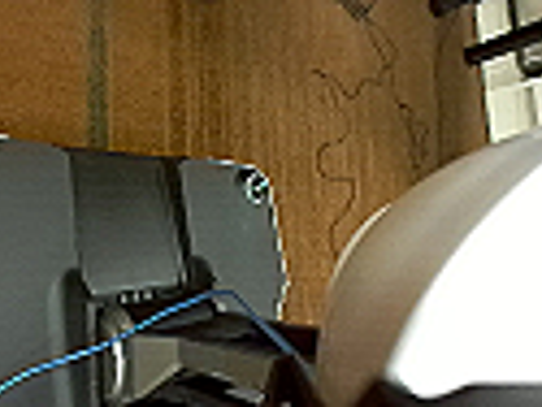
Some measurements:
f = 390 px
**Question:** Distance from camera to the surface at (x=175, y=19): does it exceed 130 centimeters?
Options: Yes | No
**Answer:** No

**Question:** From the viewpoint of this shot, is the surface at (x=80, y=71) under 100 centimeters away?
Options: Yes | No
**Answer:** Yes

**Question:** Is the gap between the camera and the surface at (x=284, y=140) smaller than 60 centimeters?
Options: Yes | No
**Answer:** No

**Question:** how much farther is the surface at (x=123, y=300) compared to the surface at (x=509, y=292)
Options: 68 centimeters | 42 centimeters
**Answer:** 42 centimeters

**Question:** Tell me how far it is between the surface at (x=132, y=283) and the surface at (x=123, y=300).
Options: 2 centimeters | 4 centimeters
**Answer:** 4 centimeters

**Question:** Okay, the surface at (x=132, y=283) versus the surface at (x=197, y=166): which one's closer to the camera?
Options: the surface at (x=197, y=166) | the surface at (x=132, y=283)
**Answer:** the surface at (x=132, y=283)

